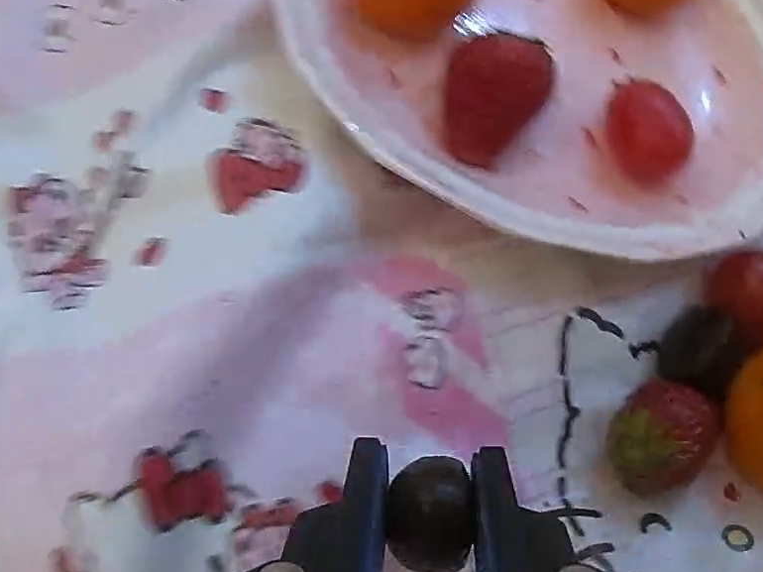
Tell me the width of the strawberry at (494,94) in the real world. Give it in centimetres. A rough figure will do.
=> 3 cm
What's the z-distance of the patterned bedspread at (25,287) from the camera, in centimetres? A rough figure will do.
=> 15 cm
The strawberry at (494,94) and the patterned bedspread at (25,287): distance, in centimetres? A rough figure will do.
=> 15 cm
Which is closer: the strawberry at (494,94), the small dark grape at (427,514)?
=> the small dark grape
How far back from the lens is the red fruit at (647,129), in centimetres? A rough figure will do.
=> 17 cm
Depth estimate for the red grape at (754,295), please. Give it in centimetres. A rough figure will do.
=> 16 cm
